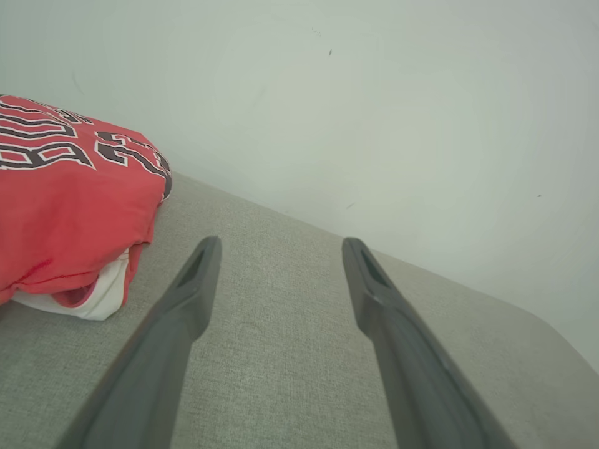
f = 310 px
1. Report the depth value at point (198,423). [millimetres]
178
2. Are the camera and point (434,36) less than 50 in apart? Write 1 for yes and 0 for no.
1
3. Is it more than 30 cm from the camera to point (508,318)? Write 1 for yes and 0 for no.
1
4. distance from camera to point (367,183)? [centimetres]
67.2
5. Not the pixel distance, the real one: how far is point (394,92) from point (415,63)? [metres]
0.058
